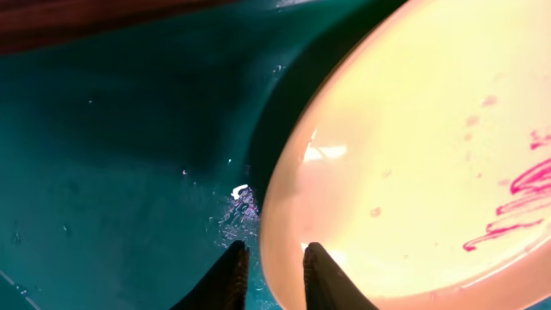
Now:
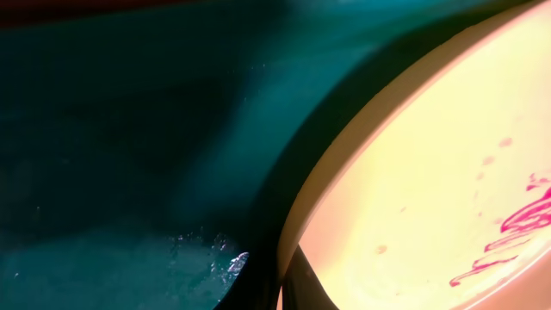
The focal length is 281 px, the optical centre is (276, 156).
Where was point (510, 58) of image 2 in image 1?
out of view
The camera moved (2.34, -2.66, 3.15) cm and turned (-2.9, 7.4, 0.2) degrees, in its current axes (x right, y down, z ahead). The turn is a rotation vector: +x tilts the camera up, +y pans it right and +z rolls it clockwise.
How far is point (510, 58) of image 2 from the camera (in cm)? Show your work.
Match in image 1: out of view, so can't triangulate
Depth: about 9.1 cm
